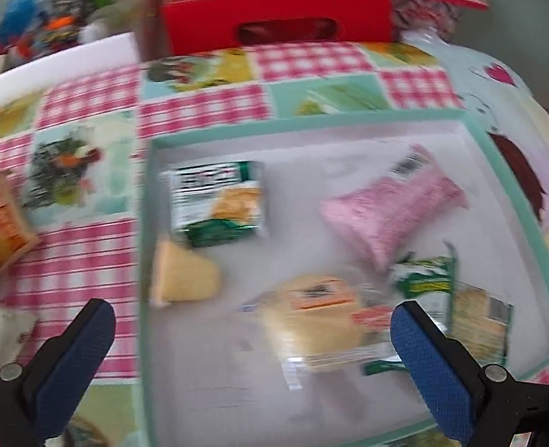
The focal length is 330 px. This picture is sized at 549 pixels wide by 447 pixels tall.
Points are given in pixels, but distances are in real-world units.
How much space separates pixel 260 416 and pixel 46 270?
0.19 meters

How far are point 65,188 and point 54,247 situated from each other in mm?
59

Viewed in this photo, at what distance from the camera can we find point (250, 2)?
37.1 centimetres

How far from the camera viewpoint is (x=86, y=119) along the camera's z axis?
0.29 metres

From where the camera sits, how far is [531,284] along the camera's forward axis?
21.0 cm

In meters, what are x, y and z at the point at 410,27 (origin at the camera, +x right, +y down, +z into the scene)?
(0.255, -0.347, 0.489)

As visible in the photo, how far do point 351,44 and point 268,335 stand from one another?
33.8 centimetres

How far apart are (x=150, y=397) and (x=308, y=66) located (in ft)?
1.07

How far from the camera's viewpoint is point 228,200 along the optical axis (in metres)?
0.21

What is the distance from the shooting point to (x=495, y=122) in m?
0.30

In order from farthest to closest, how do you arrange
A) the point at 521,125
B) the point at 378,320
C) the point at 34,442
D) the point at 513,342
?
the point at 521,125 → the point at 513,342 → the point at 378,320 → the point at 34,442

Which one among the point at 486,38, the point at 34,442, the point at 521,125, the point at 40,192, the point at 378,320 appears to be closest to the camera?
the point at 34,442

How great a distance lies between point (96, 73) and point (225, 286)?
300 millimetres

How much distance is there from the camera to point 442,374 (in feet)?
0.24

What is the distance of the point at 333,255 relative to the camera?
0.749 feet

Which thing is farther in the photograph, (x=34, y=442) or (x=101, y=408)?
(x=101, y=408)

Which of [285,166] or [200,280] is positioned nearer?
[200,280]

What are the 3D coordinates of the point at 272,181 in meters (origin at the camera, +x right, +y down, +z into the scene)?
(-0.002, -0.032, 0.258)

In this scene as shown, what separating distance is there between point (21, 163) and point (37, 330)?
17.9 centimetres

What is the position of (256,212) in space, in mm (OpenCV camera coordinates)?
(-12, -7, 214)

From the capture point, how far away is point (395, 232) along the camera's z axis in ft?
0.66

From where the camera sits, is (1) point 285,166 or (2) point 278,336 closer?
(2) point 278,336

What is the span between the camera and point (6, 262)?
20.0 cm
